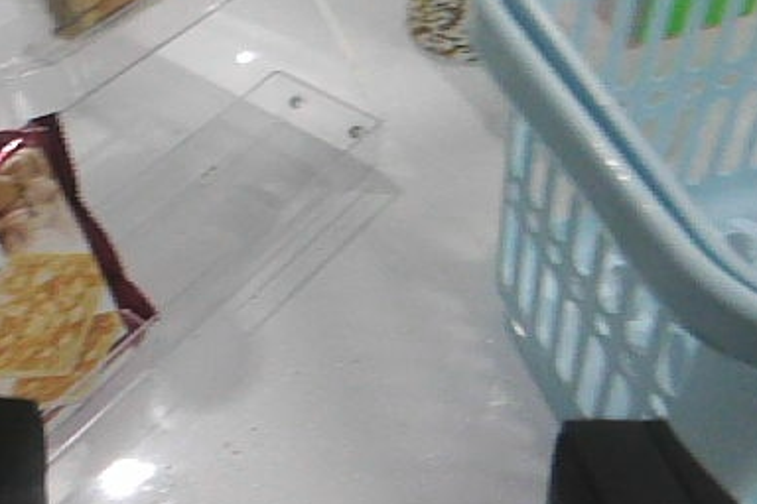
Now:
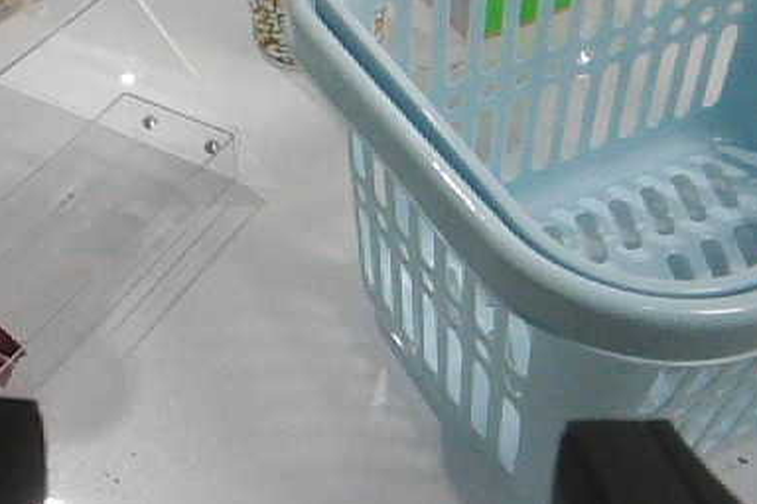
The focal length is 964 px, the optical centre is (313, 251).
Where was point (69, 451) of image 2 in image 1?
[192, 419]
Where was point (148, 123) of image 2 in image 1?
[295, 103]
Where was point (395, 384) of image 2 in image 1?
[517, 387]
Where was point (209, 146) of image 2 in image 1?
[354, 131]
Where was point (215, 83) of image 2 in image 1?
[364, 69]
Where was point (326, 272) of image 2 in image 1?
[460, 269]
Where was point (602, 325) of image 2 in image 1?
out of view
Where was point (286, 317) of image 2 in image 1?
[417, 310]
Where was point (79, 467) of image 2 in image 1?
[200, 435]
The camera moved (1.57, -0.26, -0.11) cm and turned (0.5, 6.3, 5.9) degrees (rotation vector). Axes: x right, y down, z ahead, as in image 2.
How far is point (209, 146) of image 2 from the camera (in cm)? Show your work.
Same point in image 1: (354, 131)
Lens distortion: small
Without the rotation = (354, 131) rotated by (-0.5, -6.3, -5.9) degrees = (236, 141)
Disparity in x = 236 - 209 = 27 px
Pixels from centre = 236 - 313 = -77 px
Depth = (focal length * move right - pixels from centre * move ahead) / disparity = (964 * 1.57 - (-77) * (-0.11)) / 27 = (1513.48 - 8.47) / 27 = 1505.01 / 27 = 55.7 cm
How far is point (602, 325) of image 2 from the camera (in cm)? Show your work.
Same point in image 1: out of view, so can't triangulate
Depth: about 25.5 cm
